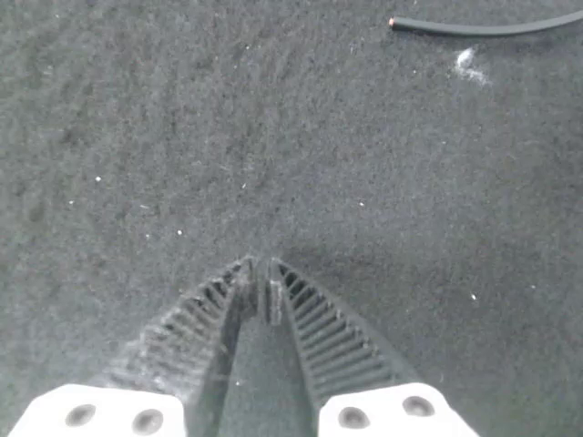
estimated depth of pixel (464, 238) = 0.14m
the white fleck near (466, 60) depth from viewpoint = 0.14m
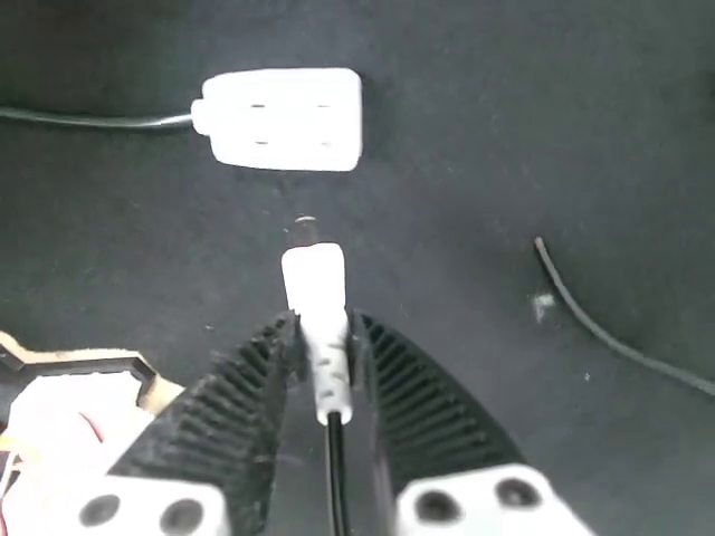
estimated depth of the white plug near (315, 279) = 0.13m
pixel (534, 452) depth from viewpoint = 0.26m
